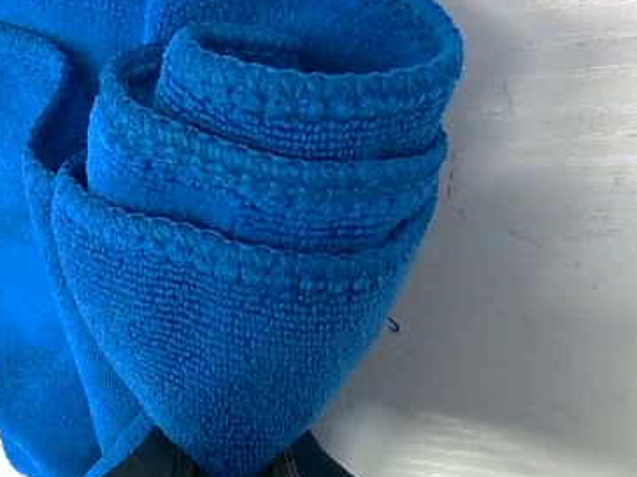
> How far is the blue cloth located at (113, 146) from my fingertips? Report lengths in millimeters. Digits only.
70
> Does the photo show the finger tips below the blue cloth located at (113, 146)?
yes
